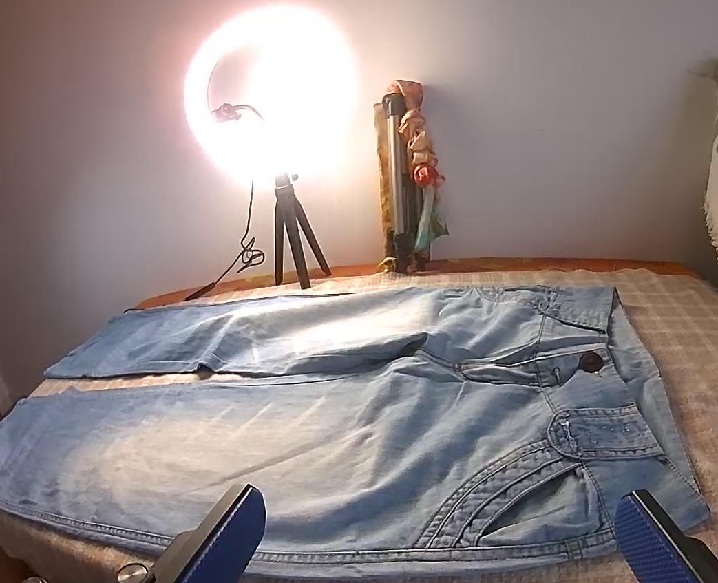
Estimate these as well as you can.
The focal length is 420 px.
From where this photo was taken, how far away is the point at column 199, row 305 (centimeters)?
73.8 cm.
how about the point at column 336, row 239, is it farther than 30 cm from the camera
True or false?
True.
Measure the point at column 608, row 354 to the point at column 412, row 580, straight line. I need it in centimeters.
27.8 cm.
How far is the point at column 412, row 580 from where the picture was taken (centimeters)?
20.5 cm.
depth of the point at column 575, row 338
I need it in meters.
0.384 m.
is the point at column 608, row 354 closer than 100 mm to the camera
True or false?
False.
